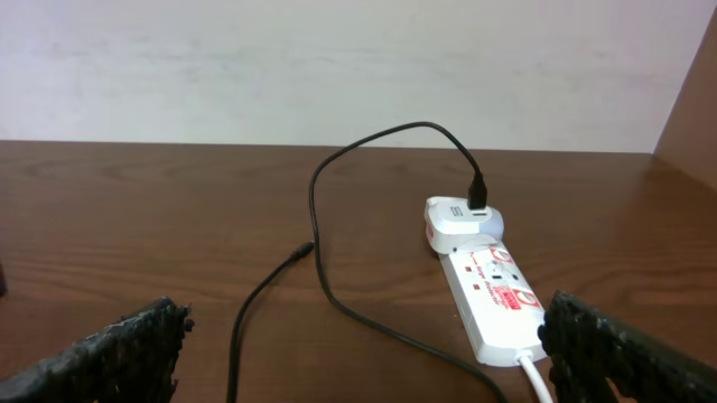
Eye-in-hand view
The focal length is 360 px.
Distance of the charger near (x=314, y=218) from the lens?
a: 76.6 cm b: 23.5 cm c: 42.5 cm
c

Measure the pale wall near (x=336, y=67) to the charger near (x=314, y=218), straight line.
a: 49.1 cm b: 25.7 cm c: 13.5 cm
b

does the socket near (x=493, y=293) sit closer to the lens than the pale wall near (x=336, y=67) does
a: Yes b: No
a

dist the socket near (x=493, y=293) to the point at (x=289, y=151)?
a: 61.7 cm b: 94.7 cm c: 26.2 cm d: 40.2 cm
d

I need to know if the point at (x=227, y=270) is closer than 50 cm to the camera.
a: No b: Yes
b

